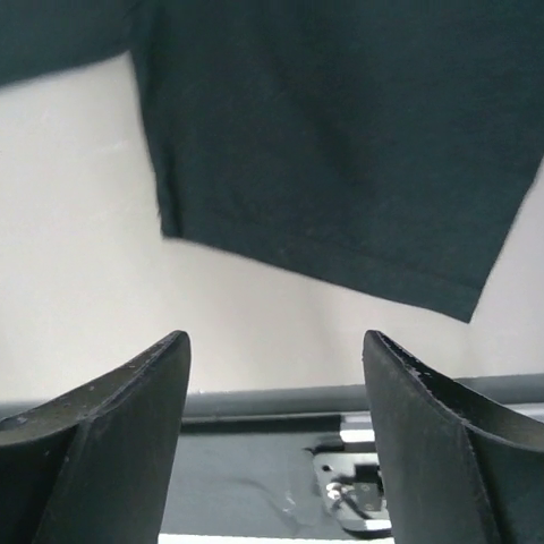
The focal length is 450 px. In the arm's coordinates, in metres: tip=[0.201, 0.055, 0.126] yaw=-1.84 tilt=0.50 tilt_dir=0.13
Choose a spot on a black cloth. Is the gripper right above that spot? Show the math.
Black cloth: pixel (356, 144)
Where the gripper would land: (322, 227)
Gap right in the picture ≈ 0.017 m
Gap up in the picture ≈ 0.048 m
Picture right, in the arm's axes = (cos(yaw), sin(yaw)) = (cos(-1.84), sin(-1.84)) = (-0.266, -0.964)
Picture up, in the arm's axes = (-sin(yaw), cos(yaw)) = (0.964, -0.266)
Move = gap right · picture right + gap up · picture up = 0.017 · (-0.266, -0.964) + 0.048 · (0.964, -0.266) = (0.042, -0.029) m
Goal = tip + move = (0.201, 0.055) + (0.042, -0.029) = (0.243, 0.026) m
Distance to move = √(0.042² + (-0.029)²) = 0.051 m
Lined up (within 0.02 m)? 0.051 ≥ 0.02, so no
